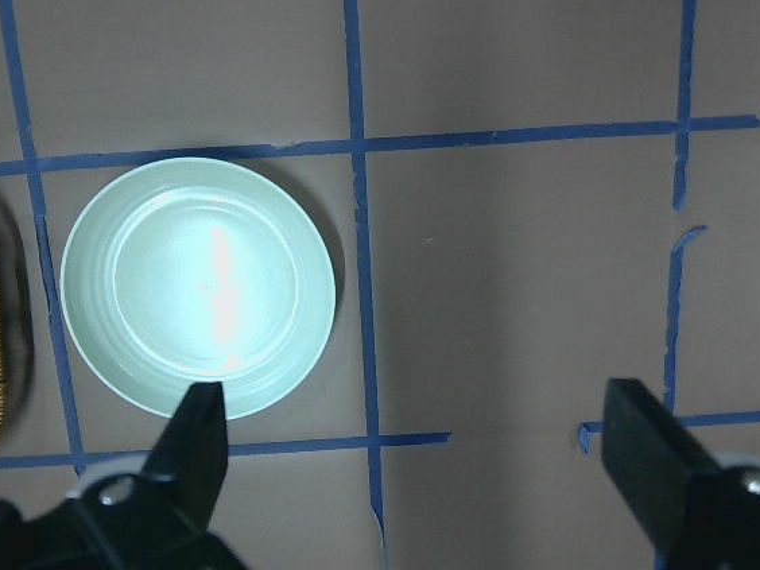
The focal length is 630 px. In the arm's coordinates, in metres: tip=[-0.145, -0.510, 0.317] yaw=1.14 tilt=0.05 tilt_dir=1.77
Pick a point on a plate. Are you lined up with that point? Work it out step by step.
Plate: pixel (197, 272)
Where the gripper would land: (377, 220)
Error right in the image ~ -0.135 m
Error up in the image ~ -0.036 m
Image right, in the arm's axes = (cos(yaw), sin(yaw)) = (cos(1.14), sin(1.14)) = (0.418, 0.909)
Image up, in the arm's axes = (-sin(yaw), cos(yaw)) = (-0.909, 0.418)
Move = error right * image right + error up * image up = -0.135 * (0.418, 0.909) + (-0.036) * (-0.909, 0.418) = (-0.024, -0.138) m
Target = tip + move = (-0.145, -0.510) + (-0.024, -0.138) = (-0.169, -0.648) m
Distance to move = sqrt((-0.024)**2 + (-0.138)**2) = 0.140 m
Lined up (within 0.02 m)? 0.140 >= 0.02, so no
